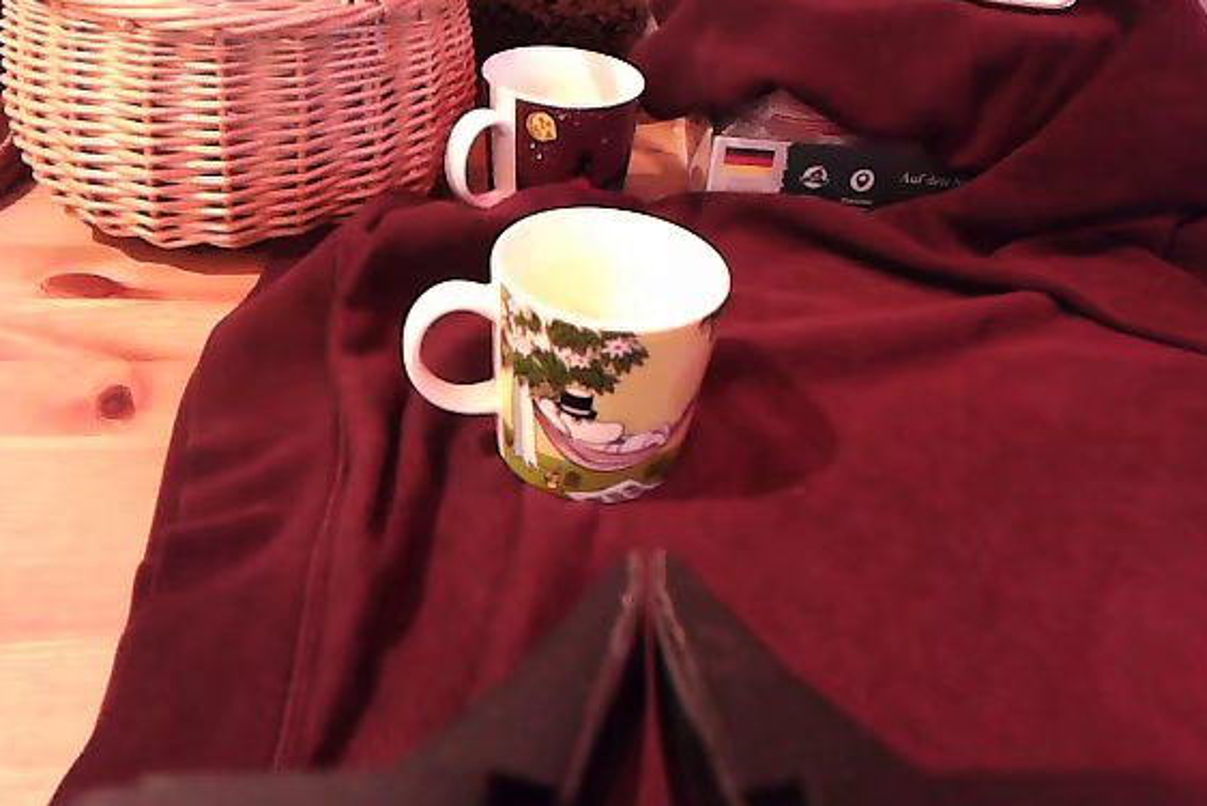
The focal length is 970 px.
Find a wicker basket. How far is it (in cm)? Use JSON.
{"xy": [228, 123], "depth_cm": 41.5}
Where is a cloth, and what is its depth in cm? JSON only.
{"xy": [973, 478], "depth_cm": 37.5}
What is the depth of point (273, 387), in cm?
37.1
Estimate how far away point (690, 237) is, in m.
0.357
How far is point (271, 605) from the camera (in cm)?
29.5
